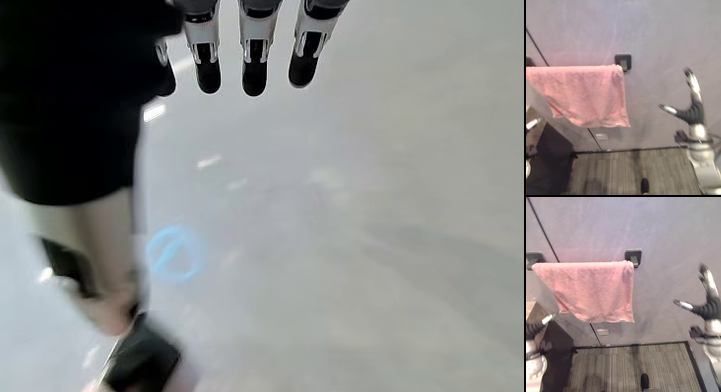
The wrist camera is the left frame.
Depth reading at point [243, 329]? 32.2 centimeters
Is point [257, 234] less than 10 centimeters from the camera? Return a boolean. false
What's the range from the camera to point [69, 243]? 7.1 centimeters
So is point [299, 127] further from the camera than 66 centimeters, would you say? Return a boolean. false
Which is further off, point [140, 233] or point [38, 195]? point [140, 233]
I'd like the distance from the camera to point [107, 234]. 7.5 centimeters
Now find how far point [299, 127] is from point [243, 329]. 24.1 centimeters
